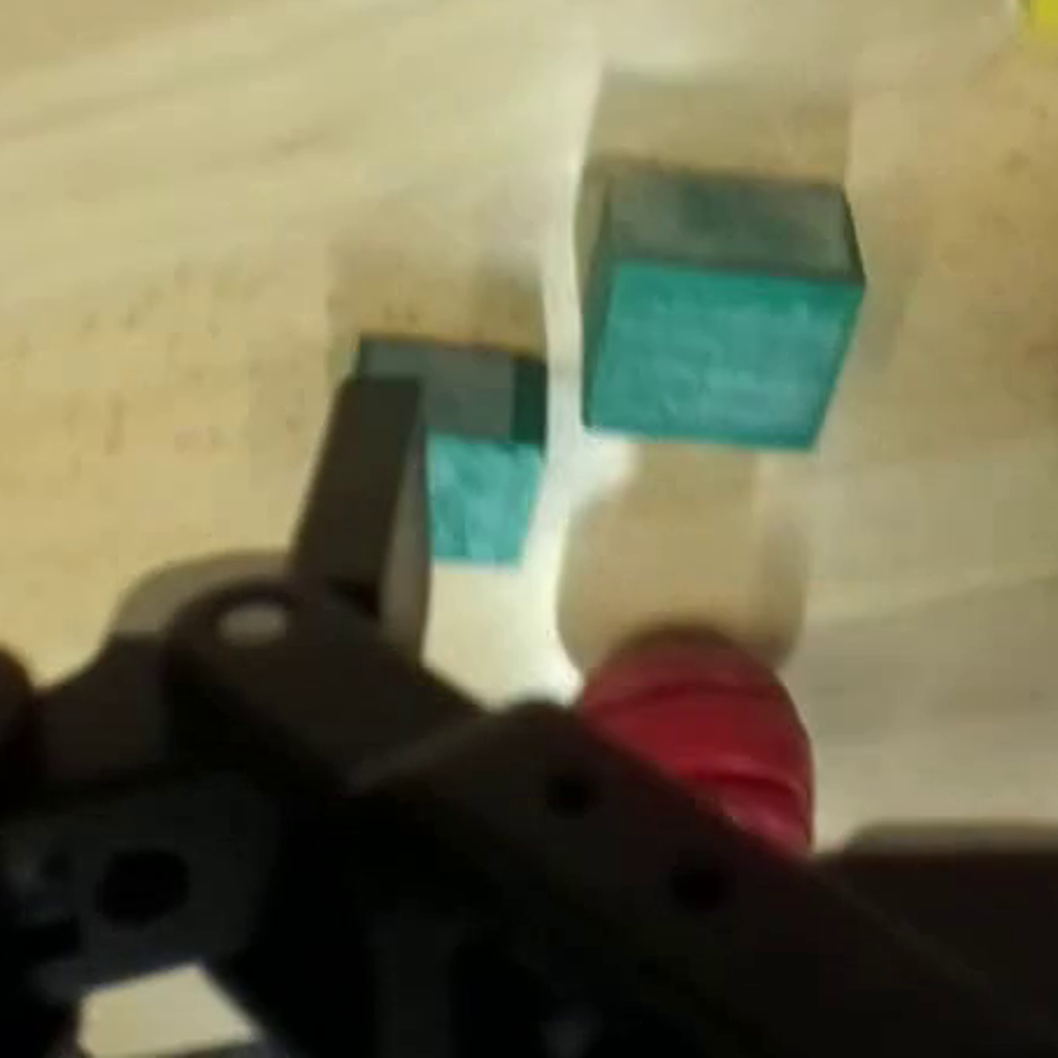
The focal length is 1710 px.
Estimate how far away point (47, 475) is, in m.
0.321
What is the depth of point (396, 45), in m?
0.262
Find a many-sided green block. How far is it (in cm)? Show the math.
Position in the image: (482, 384)
Edge pixels: (449, 345), (449, 561)
Apparent size = 561 − 345 = 216 px
Actual size ≈ 3.8 cm
Depth = focal length × actual size ÷ apparent size = 1710 × 3.8 ÷ 216 = 30.1 cm
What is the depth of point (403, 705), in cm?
10.1
